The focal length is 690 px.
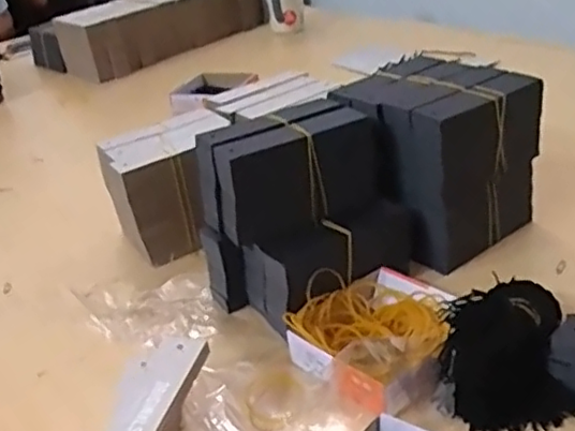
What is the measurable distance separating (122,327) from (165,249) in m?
0.133

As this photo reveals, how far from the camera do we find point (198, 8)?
1319mm

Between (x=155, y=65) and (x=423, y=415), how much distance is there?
95.5 cm

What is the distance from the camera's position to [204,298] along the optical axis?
602mm

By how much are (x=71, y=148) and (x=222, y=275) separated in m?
0.607

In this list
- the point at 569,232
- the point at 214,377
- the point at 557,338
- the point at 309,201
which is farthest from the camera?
the point at 569,232

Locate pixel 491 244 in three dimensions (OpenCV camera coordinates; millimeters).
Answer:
(186, 27, 628)

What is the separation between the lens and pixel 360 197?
1.854ft

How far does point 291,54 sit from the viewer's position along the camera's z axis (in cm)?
132.7

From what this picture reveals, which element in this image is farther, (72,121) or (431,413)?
(72,121)

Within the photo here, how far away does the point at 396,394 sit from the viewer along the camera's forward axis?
1.488ft

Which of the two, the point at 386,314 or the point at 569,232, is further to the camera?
the point at 569,232

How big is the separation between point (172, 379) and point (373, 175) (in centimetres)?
23.6

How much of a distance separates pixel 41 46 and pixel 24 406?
3.021 feet

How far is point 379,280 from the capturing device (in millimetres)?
563

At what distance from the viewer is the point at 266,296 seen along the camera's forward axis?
55.7 centimetres

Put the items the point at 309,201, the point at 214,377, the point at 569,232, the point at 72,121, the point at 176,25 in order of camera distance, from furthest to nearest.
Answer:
1. the point at 176,25
2. the point at 72,121
3. the point at 569,232
4. the point at 309,201
5. the point at 214,377

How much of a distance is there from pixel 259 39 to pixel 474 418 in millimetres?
1017

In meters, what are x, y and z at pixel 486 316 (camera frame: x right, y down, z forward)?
(0.134, 0.068, 0.463)

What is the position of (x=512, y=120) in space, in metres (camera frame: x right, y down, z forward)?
(0.187, -0.079, 0.570)

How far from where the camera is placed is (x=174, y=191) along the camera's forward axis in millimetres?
639

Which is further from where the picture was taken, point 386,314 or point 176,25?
point 176,25

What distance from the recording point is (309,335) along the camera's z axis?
1.677ft
